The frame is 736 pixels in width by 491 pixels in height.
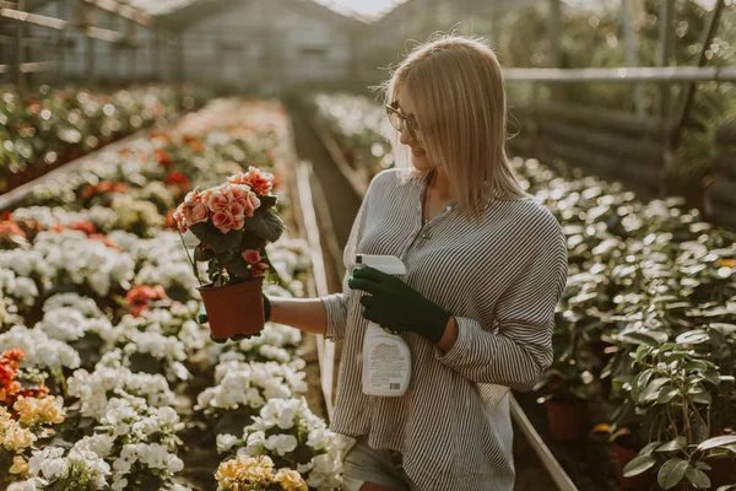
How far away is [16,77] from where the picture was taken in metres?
7.91

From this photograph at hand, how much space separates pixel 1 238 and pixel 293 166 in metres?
7.99

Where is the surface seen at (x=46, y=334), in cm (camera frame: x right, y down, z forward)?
(-107, 30, 281)

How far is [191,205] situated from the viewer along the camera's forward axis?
1.92 meters

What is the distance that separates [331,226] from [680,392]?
5826 millimetres

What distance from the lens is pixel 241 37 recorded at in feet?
130

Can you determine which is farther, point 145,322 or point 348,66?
point 348,66

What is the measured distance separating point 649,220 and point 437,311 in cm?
270

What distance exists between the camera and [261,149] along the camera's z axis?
29.3 feet

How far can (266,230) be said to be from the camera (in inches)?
76.8

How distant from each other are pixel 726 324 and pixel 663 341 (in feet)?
0.64

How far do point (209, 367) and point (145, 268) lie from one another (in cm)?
83

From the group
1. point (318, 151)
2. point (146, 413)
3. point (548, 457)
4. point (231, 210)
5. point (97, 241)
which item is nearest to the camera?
point (231, 210)

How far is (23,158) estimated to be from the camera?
5754 millimetres

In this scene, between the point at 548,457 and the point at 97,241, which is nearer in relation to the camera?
the point at 548,457

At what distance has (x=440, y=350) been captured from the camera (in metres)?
1.86

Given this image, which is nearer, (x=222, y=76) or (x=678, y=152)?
(x=678, y=152)

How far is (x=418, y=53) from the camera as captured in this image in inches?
76.8

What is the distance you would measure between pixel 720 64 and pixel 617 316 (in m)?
3.75

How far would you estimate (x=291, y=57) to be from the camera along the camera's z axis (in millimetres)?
39938

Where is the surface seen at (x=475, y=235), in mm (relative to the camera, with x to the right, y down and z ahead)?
(248, -24, 1960)

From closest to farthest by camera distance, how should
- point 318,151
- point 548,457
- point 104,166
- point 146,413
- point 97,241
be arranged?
point 146,413 → point 548,457 → point 97,241 → point 104,166 → point 318,151

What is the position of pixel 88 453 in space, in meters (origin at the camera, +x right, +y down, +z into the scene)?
(-0.65, 0.48, 1.97)
